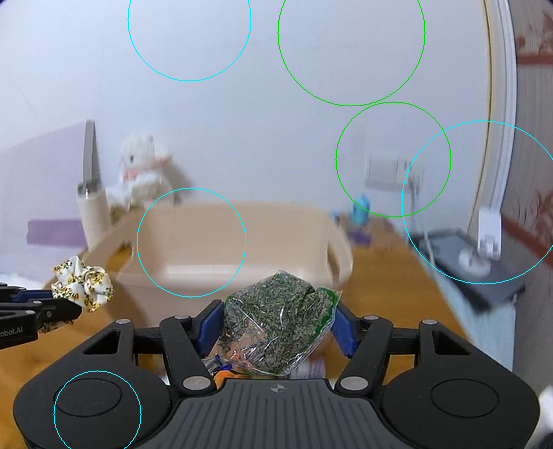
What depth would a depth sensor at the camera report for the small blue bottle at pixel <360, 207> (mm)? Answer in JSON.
{"result_mm": 624}
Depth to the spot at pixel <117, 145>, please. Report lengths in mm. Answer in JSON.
{"result_mm": 656}
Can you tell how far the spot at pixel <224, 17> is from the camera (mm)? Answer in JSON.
{"result_mm": 517}
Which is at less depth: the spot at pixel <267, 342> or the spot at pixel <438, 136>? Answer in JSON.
{"result": "spot at pixel <267, 342>"}
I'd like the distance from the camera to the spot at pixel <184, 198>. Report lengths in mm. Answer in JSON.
{"result_mm": 722}
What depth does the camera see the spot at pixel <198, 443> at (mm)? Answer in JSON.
{"result_mm": 35}
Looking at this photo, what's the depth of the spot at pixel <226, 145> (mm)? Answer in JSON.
{"result_mm": 659}
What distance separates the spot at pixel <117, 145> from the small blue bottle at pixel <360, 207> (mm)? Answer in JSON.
{"result_mm": 697}
